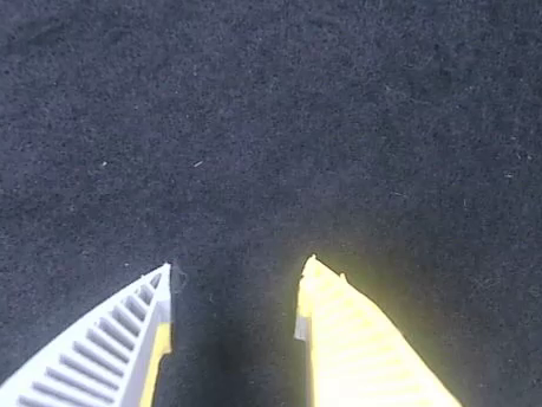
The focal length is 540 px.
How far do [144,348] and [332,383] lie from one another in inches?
1.40

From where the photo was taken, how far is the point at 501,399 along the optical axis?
18.5 cm

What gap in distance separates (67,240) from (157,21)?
67 millimetres

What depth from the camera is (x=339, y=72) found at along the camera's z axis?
0.541 ft

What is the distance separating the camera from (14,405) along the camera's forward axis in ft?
0.264

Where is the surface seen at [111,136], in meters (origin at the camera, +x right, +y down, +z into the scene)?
(-0.045, -0.019, 0.150)

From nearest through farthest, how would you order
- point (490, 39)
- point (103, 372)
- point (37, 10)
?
1. point (103, 372)
2. point (37, 10)
3. point (490, 39)

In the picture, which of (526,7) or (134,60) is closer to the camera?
(134,60)

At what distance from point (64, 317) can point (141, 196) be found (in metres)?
0.040

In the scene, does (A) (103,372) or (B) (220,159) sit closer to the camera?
(A) (103,372)

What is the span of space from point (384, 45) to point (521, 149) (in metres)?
0.057

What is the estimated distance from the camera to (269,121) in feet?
0.527

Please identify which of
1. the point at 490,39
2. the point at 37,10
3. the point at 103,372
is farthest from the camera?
the point at 490,39

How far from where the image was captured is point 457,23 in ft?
0.565

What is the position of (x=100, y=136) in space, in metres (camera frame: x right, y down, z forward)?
(-0.048, -0.019, 0.149)

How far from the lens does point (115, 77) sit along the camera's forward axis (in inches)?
5.88

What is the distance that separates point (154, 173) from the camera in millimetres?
153

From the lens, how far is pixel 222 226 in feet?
0.521

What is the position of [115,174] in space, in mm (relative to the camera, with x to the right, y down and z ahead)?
(-45, -8, 151)

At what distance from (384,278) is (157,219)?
0.073 m

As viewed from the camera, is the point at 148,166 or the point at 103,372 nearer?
the point at 103,372

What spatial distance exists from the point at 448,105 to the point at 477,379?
0.292 ft

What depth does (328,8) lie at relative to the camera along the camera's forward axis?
0.534 feet
